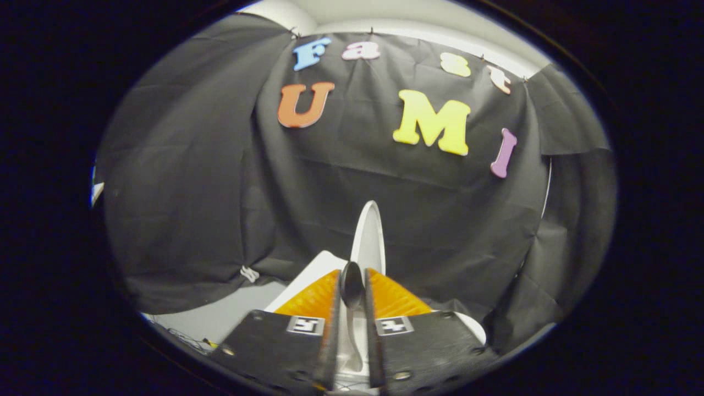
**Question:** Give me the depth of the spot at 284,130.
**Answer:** ~89.5 cm

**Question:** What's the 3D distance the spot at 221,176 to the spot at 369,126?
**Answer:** ~85.3 cm

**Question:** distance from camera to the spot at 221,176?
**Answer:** ~75.0 cm

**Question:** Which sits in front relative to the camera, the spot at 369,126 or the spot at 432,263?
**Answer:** the spot at 369,126

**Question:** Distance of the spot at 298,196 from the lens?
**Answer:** ~98.7 cm

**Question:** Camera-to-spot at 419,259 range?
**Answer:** ~97.6 cm

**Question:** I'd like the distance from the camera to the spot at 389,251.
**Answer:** ~98.8 cm

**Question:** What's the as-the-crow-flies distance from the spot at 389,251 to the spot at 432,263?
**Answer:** ~29.9 cm

